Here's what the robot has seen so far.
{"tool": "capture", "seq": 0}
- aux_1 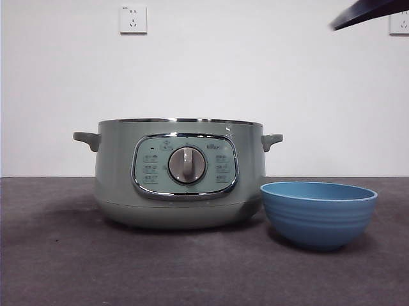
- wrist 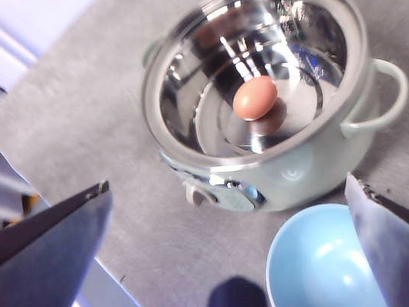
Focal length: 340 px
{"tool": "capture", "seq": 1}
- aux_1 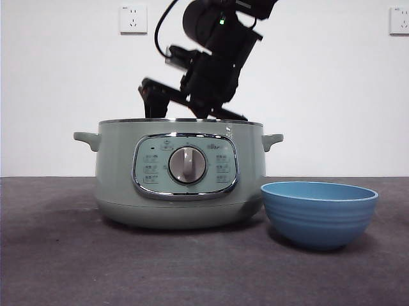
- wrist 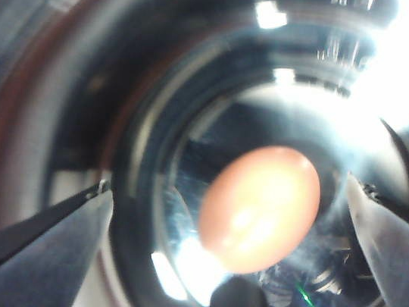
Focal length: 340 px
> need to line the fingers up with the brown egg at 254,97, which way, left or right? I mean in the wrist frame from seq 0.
Hmm, right.
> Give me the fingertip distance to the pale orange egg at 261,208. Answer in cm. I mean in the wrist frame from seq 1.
Around 1.3 cm to the pale orange egg at 261,208.
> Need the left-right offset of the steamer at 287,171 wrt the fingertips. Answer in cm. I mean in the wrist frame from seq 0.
For the steamer at 287,171: 4.7 cm right.
